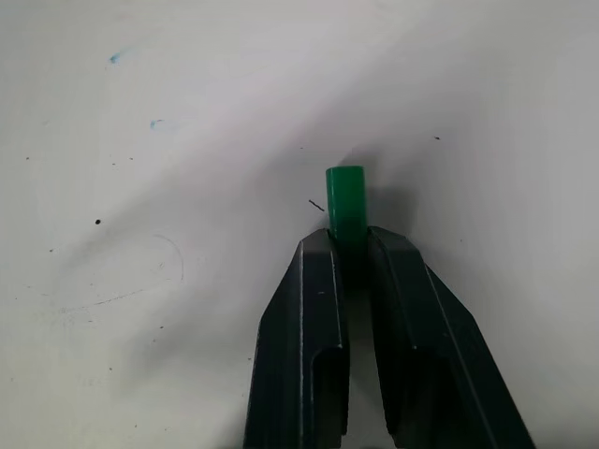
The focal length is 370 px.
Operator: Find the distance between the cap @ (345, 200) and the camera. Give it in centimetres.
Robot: 9.4
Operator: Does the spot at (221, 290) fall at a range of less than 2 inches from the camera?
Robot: Nope
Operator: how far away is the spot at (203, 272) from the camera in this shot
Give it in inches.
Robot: 4.1
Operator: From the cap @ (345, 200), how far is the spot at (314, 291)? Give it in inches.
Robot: 1.3
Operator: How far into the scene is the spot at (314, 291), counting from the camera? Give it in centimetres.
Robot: 6.7
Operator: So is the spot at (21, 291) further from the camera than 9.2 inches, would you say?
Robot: Nope
